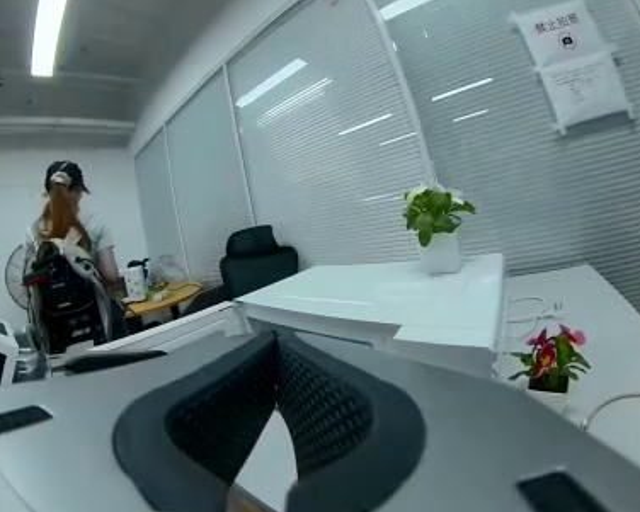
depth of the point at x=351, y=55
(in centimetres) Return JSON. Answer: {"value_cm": 106}
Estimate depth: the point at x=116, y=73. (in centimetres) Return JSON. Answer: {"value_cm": 230}
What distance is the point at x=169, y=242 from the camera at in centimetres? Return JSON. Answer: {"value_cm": 253}
